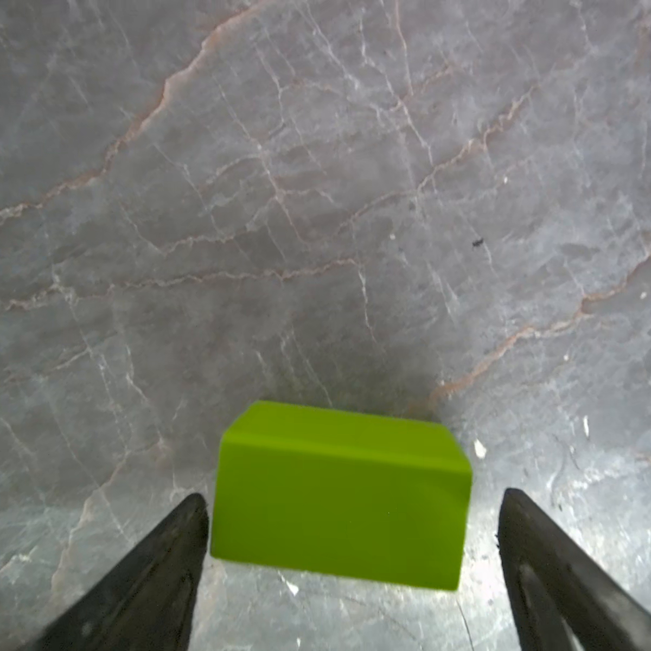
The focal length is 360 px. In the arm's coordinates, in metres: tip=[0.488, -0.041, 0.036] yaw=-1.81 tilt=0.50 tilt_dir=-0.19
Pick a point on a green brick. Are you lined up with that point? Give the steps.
Green brick: pixel (342, 495)
Going straight down, the gripper lands at: (353, 516)
Offset right in the picture ≈ -0.002 m
Offset up in the picture ≈ 0.012 m
Picture right, in the arm's axes = (cos(yaw), sin(yaw)) = (cos(-1.81), sin(-1.81)) = (-0.237, -0.972)
Picture up, in the arm's axes = (-sin(yaw), cos(yaw)) = (0.972, -0.237)
Move = offset right × picture right + offset up × picture up = -0.002 × (-0.237, -0.972) + 0.012 × (0.972, -0.237) = (0.012, -0.001) m
Goal = tip + move = (0.488, -0.041) + (0.012, -0.001) = (0.500, -0.042) m
Length of the move = √(0.012² + (-0.001)²) = 0.012 m
Lined up (within 0.02 m)? 0.012 < 0.02, so yes
